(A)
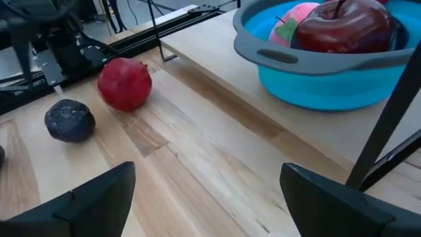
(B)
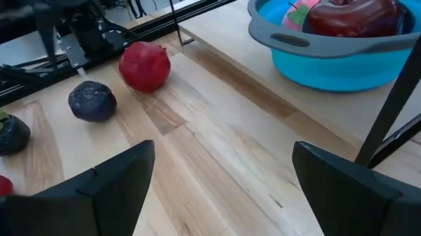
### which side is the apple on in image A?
right

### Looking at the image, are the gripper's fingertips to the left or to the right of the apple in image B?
left

